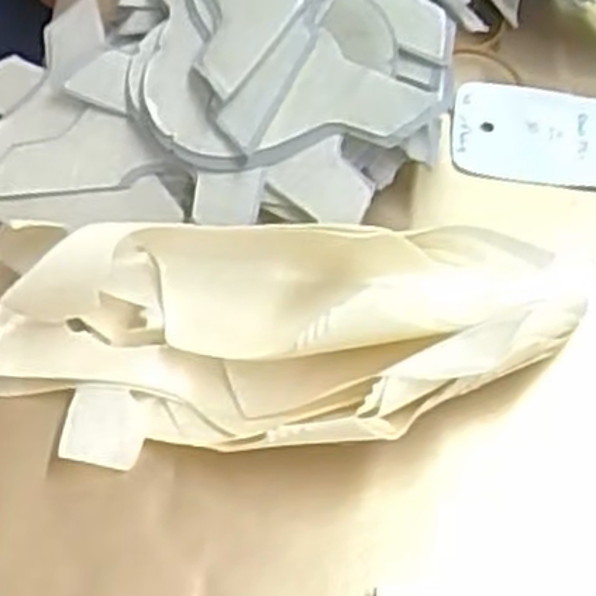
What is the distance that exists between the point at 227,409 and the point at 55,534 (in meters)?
0.075

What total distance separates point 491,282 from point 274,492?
0.112 m

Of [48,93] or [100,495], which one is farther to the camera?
[48,93]

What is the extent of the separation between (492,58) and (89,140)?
0.604ft

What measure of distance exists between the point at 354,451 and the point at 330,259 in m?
0.069

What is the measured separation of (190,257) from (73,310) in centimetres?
4.7

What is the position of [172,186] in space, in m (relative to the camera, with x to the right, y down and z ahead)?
(-0.051, -0.045, 0.416)

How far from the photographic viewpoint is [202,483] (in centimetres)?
35.7

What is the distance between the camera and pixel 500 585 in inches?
13.24

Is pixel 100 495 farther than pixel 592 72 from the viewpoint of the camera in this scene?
No

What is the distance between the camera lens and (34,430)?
36.8cm

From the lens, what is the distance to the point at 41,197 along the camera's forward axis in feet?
1.356

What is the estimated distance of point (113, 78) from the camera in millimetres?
422

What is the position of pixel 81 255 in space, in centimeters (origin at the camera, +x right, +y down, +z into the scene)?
(-7.7, -1.5, 36.2)

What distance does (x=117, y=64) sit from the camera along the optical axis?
1.392 ft

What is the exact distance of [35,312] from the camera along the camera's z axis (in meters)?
0.365

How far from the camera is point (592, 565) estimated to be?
342mm

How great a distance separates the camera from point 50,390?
0.371 meters

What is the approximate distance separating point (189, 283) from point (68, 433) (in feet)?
0.228

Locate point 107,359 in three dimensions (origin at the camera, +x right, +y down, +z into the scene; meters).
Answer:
(-0.070, 0.023, 0.373)
